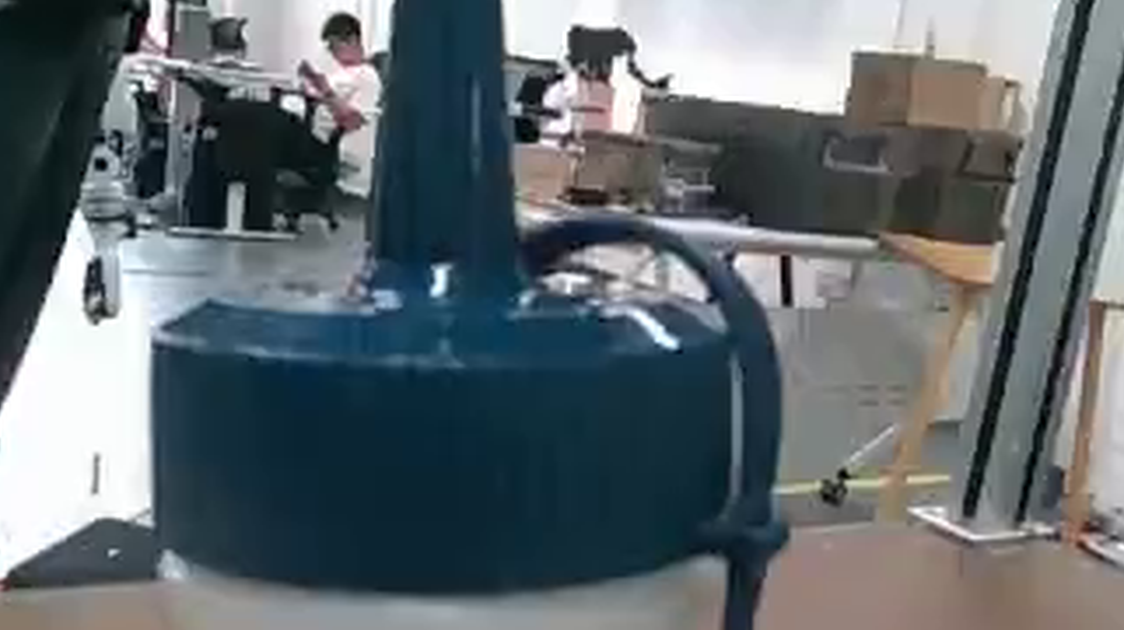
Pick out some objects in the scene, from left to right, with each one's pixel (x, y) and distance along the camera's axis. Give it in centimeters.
1. black office chair: [302, 190]; 587.7 cm
2. cardboard box: [540, 173]; 245.8 cm
3. cardboard box: [628, 169]; 253.3 cm
4. cardboard box: [884, 89]; 297.4 cm

